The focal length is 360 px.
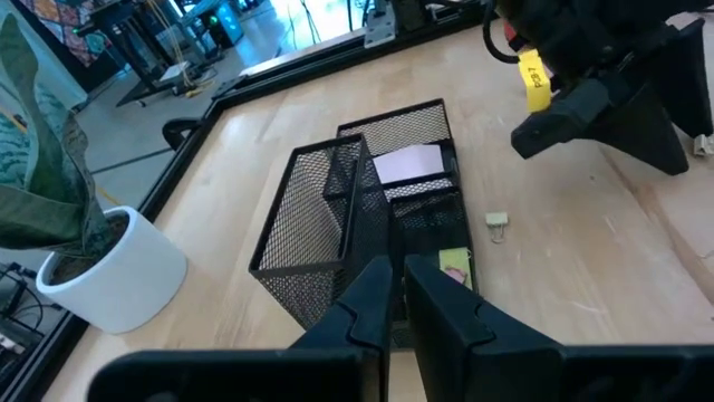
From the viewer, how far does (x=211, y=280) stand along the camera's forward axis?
0.338 meters

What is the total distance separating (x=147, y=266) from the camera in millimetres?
320

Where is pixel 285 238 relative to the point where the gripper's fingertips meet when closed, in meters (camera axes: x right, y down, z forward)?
(-0.054, 0.000, 0.100)

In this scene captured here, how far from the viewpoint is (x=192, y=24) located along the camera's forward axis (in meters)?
3.788

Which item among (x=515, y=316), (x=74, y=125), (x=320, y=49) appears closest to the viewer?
(x=515, y=316)

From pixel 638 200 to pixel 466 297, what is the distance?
0.237m

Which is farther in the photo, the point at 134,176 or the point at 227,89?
the point at 134,176

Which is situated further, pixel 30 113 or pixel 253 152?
pixel 253 152

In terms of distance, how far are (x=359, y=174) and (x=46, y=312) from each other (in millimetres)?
2209

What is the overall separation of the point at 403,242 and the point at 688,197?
18.9 centimetres

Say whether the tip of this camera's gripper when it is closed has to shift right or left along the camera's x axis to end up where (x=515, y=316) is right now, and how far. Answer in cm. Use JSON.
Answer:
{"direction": "right", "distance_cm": 8.5}

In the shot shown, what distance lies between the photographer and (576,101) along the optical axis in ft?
0.708

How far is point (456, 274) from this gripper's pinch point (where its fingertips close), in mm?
154

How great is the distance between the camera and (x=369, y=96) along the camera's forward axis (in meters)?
0.485

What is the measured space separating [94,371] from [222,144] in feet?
1.087

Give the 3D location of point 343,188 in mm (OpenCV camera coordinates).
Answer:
(-13, -12, 269)

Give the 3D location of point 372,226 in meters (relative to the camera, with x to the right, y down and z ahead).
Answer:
(0.007, 0.013, 0.220)

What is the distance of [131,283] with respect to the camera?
309 mm

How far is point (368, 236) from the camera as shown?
209mm

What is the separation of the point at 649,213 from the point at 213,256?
0.364 meters

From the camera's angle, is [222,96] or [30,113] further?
[222,96]

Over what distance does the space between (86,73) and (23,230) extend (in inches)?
208.07

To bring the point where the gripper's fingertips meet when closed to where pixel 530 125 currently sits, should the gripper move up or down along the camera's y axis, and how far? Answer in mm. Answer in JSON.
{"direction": "up", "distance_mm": 70}

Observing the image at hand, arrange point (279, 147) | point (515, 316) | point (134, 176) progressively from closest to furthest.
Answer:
point (515, 316) < point (279, 147) < point (134, 176)

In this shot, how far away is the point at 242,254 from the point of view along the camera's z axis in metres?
0.350

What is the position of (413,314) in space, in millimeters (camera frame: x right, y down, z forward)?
(14, 28, 94)

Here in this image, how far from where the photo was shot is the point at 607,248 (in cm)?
22.7
